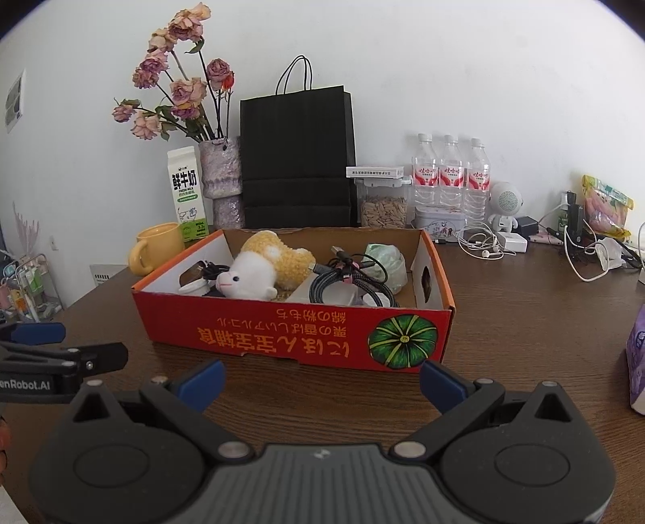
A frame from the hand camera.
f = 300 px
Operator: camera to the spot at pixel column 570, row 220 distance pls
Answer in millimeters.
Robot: 541 millimeters
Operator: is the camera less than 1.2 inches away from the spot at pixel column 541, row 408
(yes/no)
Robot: no
